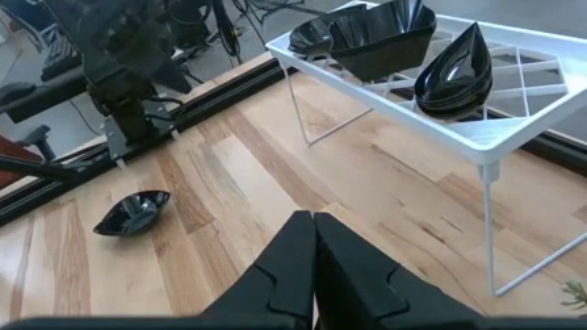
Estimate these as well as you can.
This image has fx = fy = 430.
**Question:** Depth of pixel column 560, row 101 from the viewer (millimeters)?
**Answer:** Around 259mm.

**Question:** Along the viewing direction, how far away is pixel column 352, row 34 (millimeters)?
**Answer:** Its depth is about 395mm.

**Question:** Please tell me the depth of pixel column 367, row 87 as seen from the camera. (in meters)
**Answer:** The depth is 0.361m.

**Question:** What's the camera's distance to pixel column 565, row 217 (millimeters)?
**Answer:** 377mm.

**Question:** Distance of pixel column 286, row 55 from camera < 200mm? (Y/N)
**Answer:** N.

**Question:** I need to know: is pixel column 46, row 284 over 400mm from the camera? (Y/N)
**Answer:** Y.

